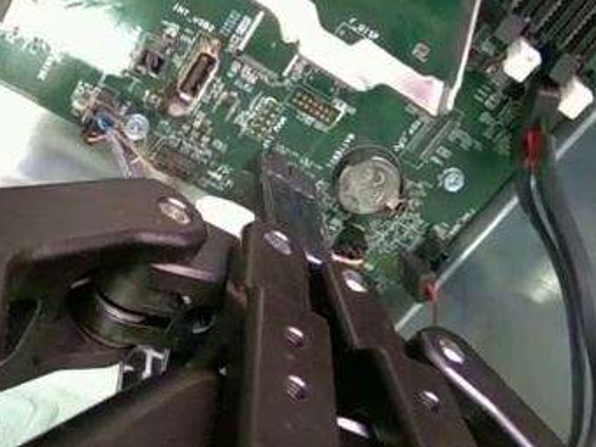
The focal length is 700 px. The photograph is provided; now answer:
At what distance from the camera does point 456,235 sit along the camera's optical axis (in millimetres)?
241

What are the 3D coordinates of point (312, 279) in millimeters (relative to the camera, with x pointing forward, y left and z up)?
(130, -2, -11)

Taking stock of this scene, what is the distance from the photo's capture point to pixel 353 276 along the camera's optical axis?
0.135 metres

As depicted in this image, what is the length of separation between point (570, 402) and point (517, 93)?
93 millimetres

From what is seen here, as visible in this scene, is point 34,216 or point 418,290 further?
point 418,290

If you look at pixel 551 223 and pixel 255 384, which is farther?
pixel 551 223

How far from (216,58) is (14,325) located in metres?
0.112

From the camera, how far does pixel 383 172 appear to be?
0.716ft

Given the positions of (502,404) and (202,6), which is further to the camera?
(202,6)

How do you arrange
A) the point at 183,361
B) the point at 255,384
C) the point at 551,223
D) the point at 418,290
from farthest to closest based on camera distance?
the point at 418,290, the point at 551,223, the point at 183,361, the point at 255,384

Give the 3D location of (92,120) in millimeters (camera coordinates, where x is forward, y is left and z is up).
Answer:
(193, 58, 29)

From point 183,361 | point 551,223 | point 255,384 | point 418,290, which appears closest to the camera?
point 255,384

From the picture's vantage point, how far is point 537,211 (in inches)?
7.24

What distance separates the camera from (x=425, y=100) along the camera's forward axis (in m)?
0.157

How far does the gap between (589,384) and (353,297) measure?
6.9cm

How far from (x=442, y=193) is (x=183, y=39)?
0.316 feet

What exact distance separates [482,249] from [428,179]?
0.094ft

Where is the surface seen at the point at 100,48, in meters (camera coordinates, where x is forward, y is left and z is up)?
(0.193, 0.056, 0.049)

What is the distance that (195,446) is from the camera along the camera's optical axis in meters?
0.075

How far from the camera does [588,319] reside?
0.530 feet

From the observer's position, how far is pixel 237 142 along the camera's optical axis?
0.699 ft

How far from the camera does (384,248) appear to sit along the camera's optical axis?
24.0 centimetres

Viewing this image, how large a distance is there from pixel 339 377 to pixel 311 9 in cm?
7.8
